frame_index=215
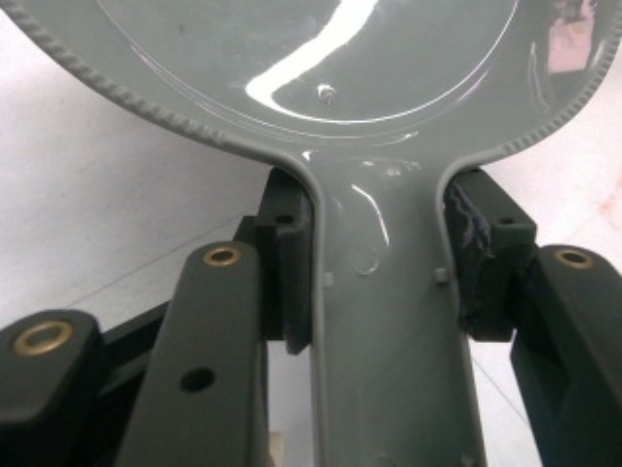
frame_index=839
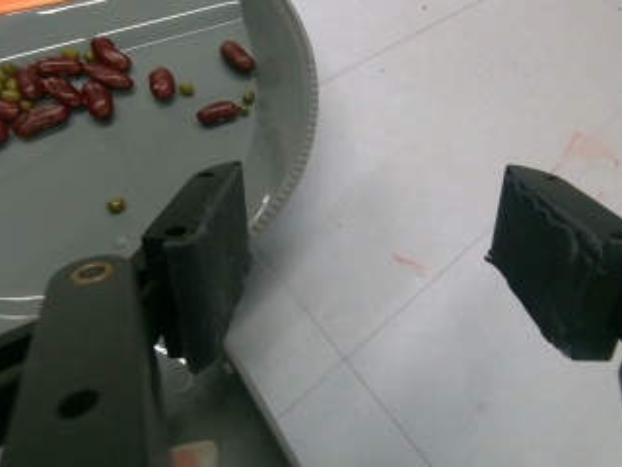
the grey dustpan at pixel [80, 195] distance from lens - 14.7 centimetres
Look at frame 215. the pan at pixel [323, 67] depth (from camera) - 12.1 centimetres
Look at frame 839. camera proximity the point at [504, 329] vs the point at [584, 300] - the point at [584, 300]
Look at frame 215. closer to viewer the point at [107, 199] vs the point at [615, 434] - the point at [615, 434]
